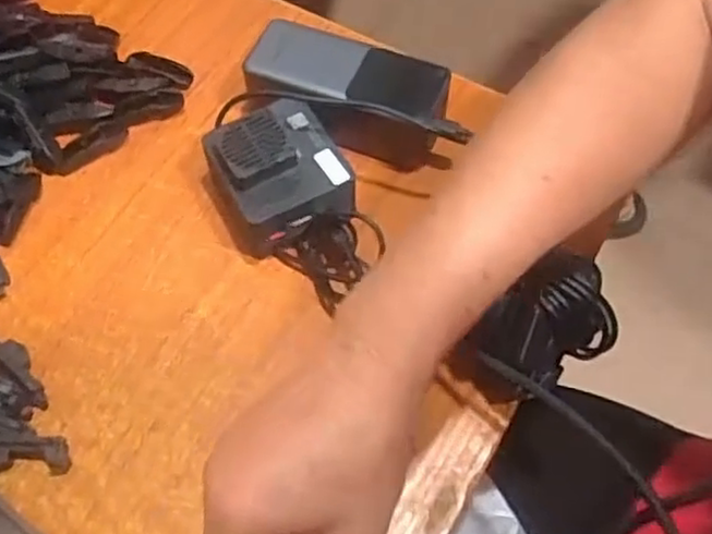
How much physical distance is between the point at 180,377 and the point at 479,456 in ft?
0.551

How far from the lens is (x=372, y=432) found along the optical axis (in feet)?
0.999

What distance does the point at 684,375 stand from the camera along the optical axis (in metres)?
1.056

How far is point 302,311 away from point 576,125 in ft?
0.654

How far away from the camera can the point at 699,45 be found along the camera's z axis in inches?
12.55

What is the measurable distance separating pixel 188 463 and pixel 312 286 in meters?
0.122

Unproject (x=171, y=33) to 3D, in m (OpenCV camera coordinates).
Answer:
(-0.141, -0.179, 0.547)

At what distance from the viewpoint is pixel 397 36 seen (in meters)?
1.621

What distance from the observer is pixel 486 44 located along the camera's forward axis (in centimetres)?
164.8

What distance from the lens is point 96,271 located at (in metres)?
0.464

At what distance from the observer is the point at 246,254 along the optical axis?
47.1 centimetres

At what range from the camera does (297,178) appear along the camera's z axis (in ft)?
1.461

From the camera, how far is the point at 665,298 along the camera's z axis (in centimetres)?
110.9

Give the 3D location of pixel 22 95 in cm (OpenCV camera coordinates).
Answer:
(-23.4, -12.0, 49.6)

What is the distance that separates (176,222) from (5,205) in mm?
114

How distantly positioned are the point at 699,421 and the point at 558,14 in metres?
0.938

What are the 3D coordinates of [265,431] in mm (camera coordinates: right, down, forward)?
(-38, 65, 312)
